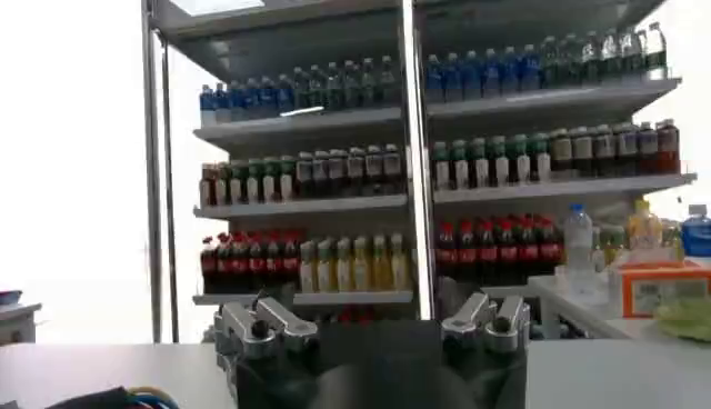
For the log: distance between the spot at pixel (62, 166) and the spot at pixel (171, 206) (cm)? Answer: ~154.8 centimetres
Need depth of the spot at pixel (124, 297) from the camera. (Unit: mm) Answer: Looks like 2312 millimetres.
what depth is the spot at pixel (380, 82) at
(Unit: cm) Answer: The camera is 148.0 centimetres from the spot at pixel (380, 82).
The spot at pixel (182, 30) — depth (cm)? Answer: Somewhere near 145.2 centimetres.
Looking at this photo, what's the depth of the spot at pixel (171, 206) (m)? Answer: Estimated at 1.450 metres.
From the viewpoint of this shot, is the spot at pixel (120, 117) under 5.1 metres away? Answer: yes
